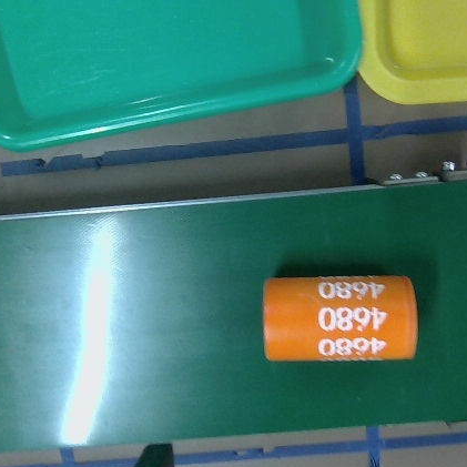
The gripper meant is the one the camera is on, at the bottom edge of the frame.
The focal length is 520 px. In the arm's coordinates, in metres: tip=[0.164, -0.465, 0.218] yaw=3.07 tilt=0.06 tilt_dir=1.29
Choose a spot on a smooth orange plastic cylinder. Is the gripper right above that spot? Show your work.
Smooth orange plastic cylinder: pixel (317, 318)
Going straight down, the gripper lands at: (314, 337)
Gap right in the picture ~ 0.001 m
Gap up in the picture ~ 0.010 m
Picture right, in the arm's axes = (cos(yaw), sin(yaw)) = (cos(3.07), sin(3.07)) = (-0.997, 0.072)
Picture up, in the arm's axes = (-sin(yaw), cos(yaw)) = (-0.072, -0.997)
Move = gap right * picture right + gap up * picture up = 0.001 * (-0.997, 0.072) + 0.010 * (-0.072, -0.997) = (-0.002, -0.010) m
Target = tip + move = (0.164, -0.465) + (-0.002, -0.010) = (0.162, -0.475) m
Distance to move = sqrt((-0.002)**2 + (-0.010)**2) = 0.010 m
Lined up (within 0.02 m)? 0.010 < 0.02, so yes
